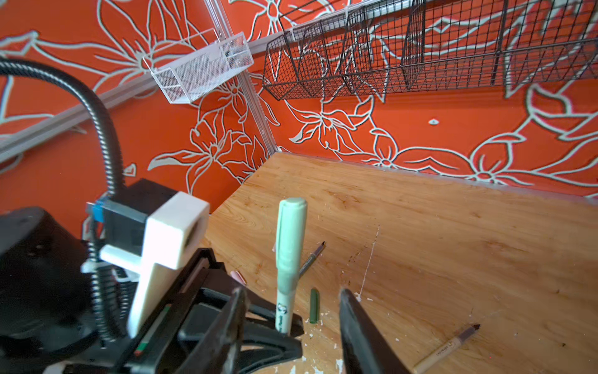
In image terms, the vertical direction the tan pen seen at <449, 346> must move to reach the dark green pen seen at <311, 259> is up.
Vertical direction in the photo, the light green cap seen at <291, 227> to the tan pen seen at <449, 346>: down.
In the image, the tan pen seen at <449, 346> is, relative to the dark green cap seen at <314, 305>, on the right.
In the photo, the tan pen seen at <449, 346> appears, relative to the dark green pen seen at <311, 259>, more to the right.
